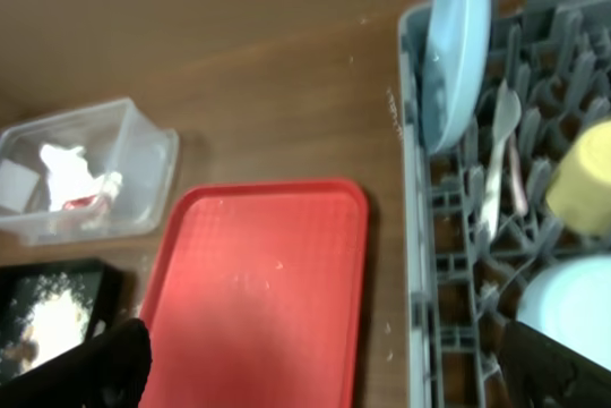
How far off is the dishwasher rack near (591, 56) from whoever took this picture? Measure in metres. Number only. Answer: 0.322
Can you see if the spoon near (507, 111) is left of the fingertips? (yes/no) Answer: no
In the gripper's frame of reference, is the dishwasher rack up or down from the jaws' axis, and how much? Measure in metres. Number only. Use signs: + is up. Answer: 0.056
gripper pushed 0.24 m where it points... still short of the spoon near (507, 111)? (yes/no) Answer: yes
Test item: indicate whether the dishwasher rack is located left or right of the gripper. Answer: right
